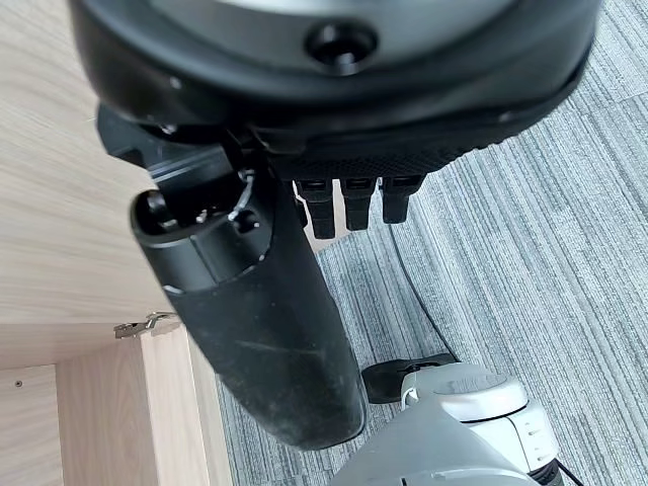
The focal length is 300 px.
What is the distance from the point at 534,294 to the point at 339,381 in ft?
1.776

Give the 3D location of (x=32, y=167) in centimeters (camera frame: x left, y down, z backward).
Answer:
(15.1, -4.5, -15.5)

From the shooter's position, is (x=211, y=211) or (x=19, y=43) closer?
(x=211, y=211)

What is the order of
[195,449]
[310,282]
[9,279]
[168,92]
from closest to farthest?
[168,92] → [310,282] → [9,279] → [195,449]

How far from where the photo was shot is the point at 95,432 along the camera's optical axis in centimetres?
49.1

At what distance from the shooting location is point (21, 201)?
0.558 ft

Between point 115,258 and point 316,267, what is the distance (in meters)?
0.253

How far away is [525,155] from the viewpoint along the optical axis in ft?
1.757

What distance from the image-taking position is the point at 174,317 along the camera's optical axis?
0.445 m

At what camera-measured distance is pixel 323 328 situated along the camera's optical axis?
7.4cm

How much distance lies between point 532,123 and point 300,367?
0.224 ft

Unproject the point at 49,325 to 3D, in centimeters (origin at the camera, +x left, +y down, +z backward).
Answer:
(28.5, 7.5, -31.3)

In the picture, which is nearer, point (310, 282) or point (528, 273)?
point (310, 282)

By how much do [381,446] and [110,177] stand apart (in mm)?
215

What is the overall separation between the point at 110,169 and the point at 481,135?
200 mm

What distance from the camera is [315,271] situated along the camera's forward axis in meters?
0.073

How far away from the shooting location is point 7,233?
7.26 inches

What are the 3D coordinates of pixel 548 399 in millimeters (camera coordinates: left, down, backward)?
(-348, 226, -468)

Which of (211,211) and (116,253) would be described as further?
(116,253)

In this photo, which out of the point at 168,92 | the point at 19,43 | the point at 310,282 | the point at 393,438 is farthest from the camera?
the point at 393,438

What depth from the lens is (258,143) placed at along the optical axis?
2.15 inches

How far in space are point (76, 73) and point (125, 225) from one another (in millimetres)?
121

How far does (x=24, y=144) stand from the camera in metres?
0.143
